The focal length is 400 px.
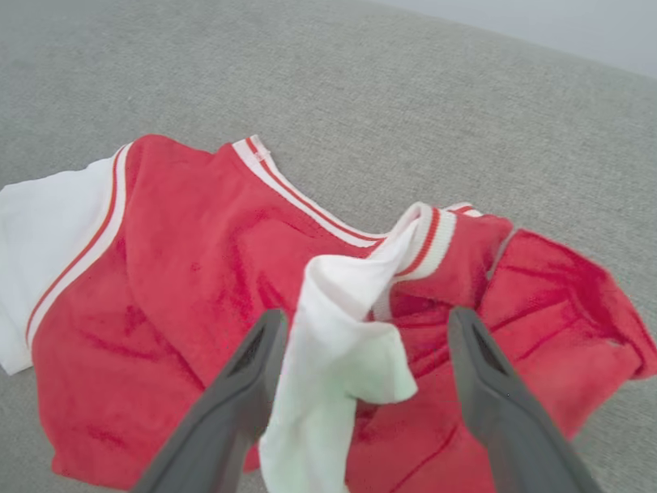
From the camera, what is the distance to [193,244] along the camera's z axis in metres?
0.211

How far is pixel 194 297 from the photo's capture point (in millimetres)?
198

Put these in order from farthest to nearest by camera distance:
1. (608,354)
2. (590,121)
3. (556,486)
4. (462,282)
(590,121)
(462,282)
(608,354)
(556,486)

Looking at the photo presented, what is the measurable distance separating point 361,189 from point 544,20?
0.344 meters

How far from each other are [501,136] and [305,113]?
5.37 inches

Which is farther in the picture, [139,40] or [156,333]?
[139,40]

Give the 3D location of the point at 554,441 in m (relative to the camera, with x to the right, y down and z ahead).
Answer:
(0.038, 0.033, 0.065)

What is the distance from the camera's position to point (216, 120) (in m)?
0.297

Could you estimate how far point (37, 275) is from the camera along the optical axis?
0.872ft

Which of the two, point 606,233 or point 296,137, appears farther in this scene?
point 296,137

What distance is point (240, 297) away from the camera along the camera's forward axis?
7.72 inches

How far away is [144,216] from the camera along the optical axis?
0.754 feet

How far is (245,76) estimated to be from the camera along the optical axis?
31.6 cm

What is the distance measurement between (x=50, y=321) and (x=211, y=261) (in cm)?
10.1

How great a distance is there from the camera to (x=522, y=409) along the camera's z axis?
72 mm

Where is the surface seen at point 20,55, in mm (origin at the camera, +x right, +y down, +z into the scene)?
(-283, -176, 382)

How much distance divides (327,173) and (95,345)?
0.530 feet
